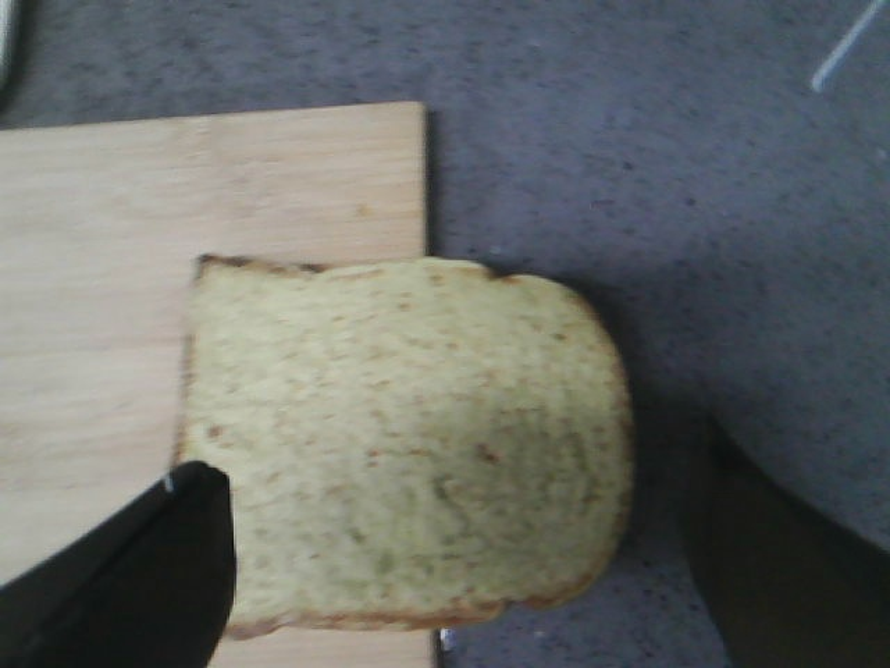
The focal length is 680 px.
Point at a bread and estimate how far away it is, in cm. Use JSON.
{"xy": [415, 420], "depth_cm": 21.6}
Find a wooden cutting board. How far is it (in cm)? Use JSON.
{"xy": [113, 208], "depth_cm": 25.2}
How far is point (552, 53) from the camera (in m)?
0.28
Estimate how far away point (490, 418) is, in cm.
21.5
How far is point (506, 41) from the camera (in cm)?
28.3
